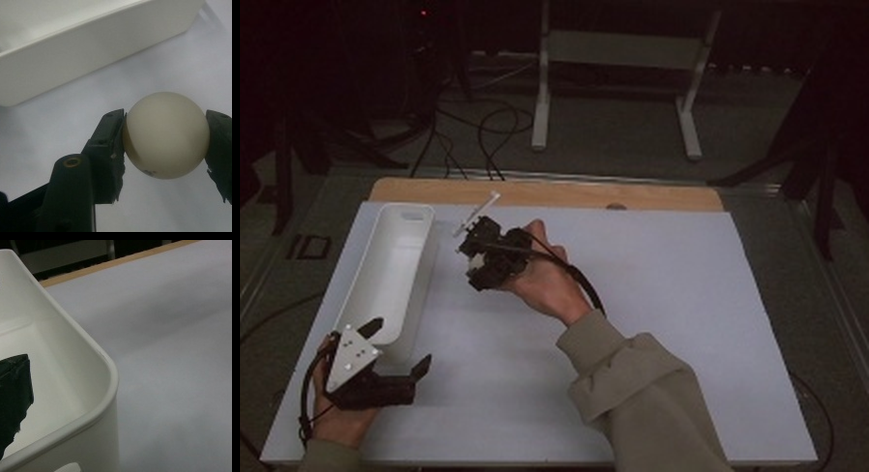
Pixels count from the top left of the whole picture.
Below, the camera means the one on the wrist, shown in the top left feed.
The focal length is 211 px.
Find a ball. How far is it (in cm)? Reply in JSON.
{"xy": [164, 134], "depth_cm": 8.6}
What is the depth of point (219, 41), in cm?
30.2
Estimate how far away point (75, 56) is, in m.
0.207
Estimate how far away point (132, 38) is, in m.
0.233
